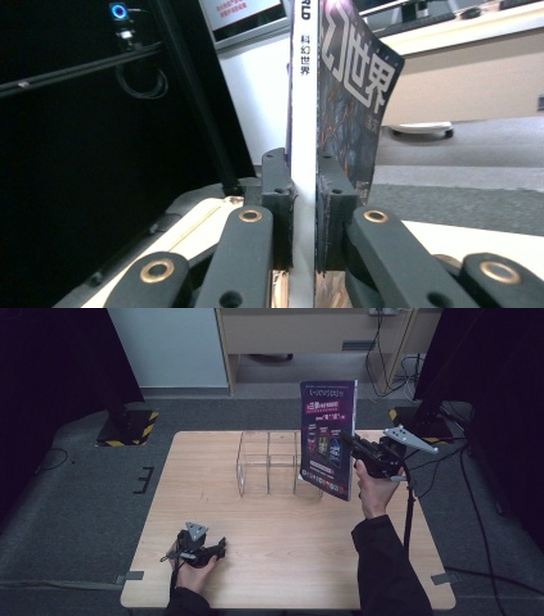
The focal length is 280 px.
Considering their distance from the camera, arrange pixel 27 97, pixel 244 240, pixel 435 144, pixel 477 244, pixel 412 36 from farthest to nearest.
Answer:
pixel 435 144 → pixel 412 36 → pixel 27 97 → pixel 477 244 → pixel 244 240

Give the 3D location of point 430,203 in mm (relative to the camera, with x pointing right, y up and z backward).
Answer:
(767, -240, -1339)

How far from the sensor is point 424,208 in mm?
1324

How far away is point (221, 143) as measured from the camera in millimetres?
1758

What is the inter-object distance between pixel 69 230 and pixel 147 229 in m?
0.401

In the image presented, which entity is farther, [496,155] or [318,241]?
[496,155]

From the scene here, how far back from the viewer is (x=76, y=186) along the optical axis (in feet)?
4.198

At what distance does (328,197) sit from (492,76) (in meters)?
1.432

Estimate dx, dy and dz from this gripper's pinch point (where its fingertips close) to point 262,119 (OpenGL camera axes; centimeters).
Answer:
(-7.0, 23.4, -176.8)

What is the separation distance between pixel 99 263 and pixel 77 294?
14.8 centimetres

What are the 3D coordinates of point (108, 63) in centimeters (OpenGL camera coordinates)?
(-76.9, 42.6, -130.7)

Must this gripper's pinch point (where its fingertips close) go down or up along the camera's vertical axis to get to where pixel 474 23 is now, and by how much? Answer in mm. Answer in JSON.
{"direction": "up", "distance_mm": 529}

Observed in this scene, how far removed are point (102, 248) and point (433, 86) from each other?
1.779 meters

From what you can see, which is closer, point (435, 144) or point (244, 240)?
point (244, 240)

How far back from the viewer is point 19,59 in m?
1.093

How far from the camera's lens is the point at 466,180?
1.393 metres

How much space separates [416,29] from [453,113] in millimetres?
468

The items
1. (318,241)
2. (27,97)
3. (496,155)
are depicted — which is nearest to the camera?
(318,241)

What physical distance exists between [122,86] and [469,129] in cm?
210.0

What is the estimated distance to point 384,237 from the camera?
0.210 ft

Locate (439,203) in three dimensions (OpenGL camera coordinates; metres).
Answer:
(0.799, -0.236, -1.319)

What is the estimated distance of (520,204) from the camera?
117.4cm

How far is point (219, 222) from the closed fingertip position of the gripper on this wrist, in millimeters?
554

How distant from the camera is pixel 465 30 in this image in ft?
3.665

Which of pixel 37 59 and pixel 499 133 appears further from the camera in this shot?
pixel 499 133

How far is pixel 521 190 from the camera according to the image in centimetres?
123.7

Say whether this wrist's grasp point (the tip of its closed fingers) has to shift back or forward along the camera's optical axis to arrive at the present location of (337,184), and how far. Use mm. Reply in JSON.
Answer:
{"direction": "back", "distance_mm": 28}
